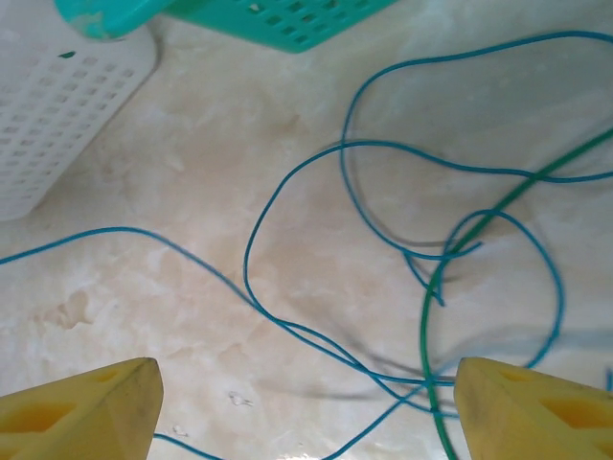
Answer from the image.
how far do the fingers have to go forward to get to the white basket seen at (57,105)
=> 6.5 in more.
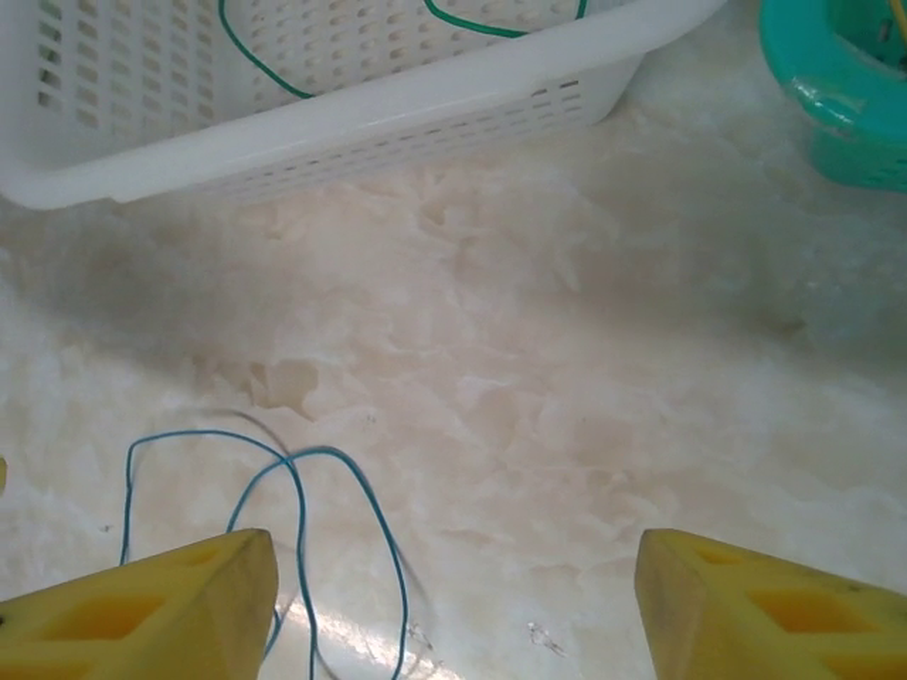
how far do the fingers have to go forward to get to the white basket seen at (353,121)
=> 3.9 in more.
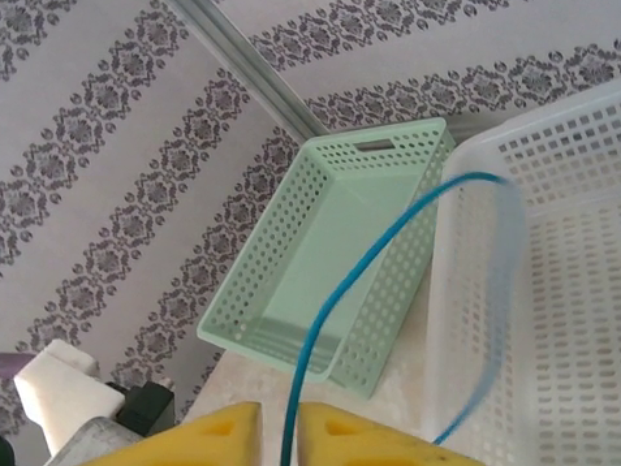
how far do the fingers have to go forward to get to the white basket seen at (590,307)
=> 11.6 in more.
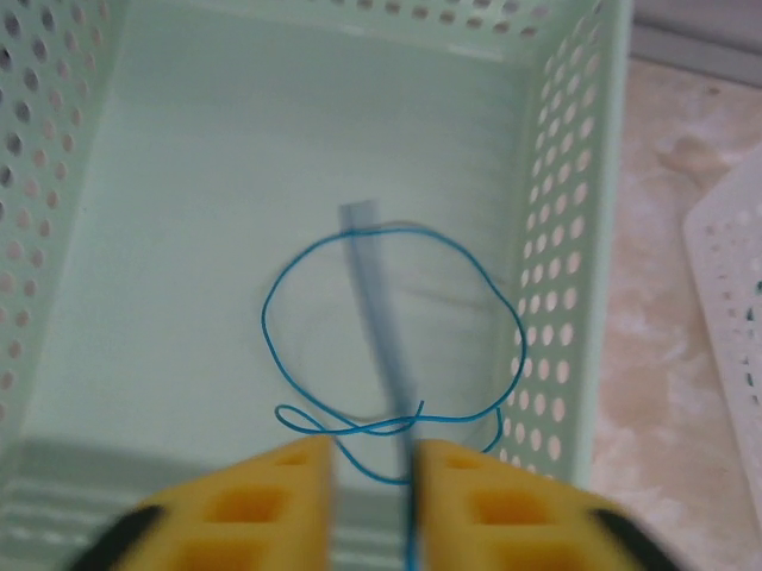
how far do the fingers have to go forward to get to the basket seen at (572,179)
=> 5.3 in more.
